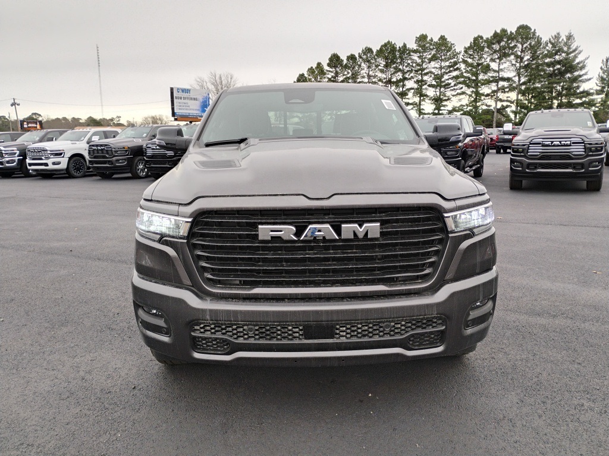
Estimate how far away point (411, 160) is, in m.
3.417
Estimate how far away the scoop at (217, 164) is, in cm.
346.4
